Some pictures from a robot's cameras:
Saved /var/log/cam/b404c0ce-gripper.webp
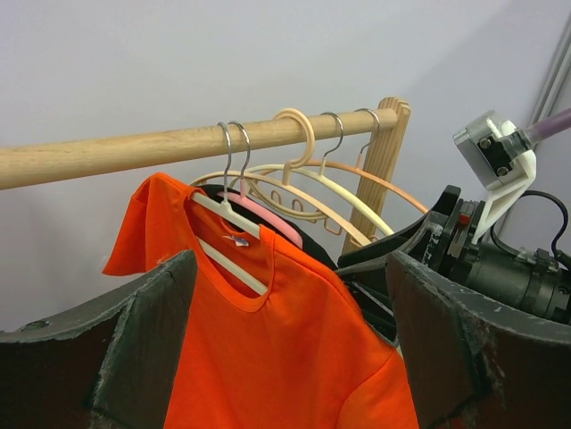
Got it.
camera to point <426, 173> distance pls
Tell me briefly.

31.6in.

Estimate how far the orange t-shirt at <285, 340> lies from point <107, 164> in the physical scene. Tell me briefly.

Roughly 8.5in.

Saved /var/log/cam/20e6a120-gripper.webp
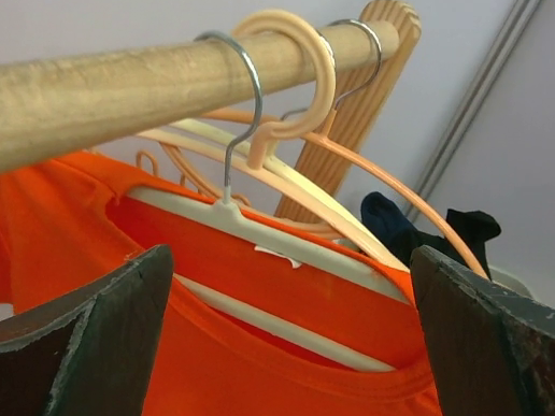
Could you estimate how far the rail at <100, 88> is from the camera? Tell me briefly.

Maybe 4.9in.

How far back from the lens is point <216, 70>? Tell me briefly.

Somewhere near 6.3in.

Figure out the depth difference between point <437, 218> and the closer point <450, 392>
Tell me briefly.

It's 7.5in deeper.

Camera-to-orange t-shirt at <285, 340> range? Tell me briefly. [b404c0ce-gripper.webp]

The depth is 12.7in.

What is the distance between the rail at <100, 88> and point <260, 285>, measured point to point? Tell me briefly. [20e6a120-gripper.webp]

Around 5.2in.

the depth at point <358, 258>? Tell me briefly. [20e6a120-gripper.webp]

Around 7.9in.

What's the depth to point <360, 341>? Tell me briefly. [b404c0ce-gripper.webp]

I'd say 10.6in.

